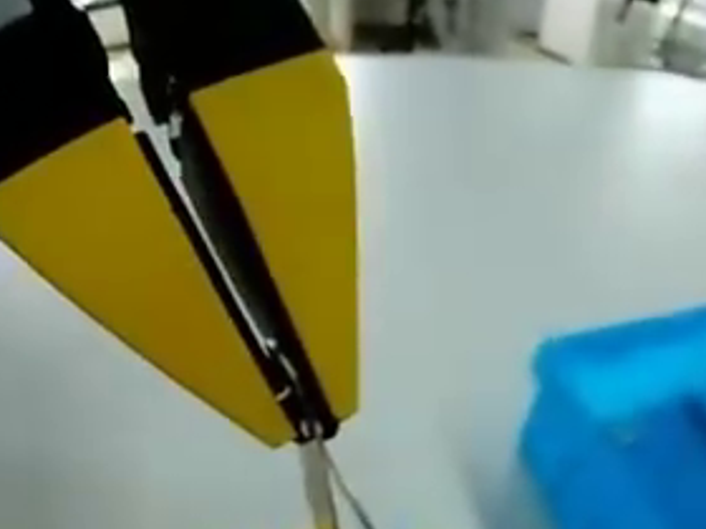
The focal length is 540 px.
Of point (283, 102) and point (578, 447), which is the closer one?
point (283, 102)

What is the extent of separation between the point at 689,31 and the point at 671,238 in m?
2.531

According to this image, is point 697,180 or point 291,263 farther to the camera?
point 697,180

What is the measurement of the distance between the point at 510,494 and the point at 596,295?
0.151 m

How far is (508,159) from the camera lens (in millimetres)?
444

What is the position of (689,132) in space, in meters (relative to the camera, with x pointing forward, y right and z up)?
(0.565, 0.421, 0.169)

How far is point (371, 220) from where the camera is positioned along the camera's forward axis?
0.353 m

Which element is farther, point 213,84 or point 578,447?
point 578,447

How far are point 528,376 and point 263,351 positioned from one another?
0.654ft

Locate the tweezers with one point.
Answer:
(331, 515)

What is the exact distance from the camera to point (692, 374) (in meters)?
0.220

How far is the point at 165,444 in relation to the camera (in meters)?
0.206

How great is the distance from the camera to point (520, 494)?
0.631ft

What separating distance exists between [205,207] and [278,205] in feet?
0.042

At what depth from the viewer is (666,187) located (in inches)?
16.81

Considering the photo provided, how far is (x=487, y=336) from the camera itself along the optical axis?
26.7 centimetres

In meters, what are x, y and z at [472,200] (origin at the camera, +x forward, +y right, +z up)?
(0.380, 0.086, 0.047)

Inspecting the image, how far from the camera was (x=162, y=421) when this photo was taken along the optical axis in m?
0.215
